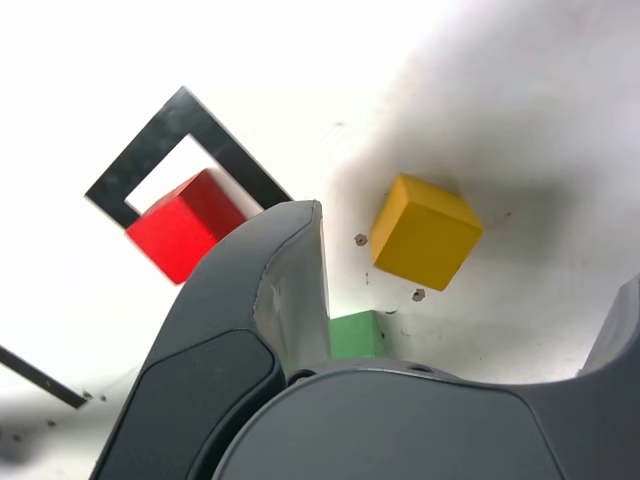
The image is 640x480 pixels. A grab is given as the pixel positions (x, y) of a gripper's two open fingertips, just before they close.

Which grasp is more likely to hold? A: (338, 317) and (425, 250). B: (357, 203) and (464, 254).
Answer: B

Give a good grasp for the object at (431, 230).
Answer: [[370, 259], [471, 177]]

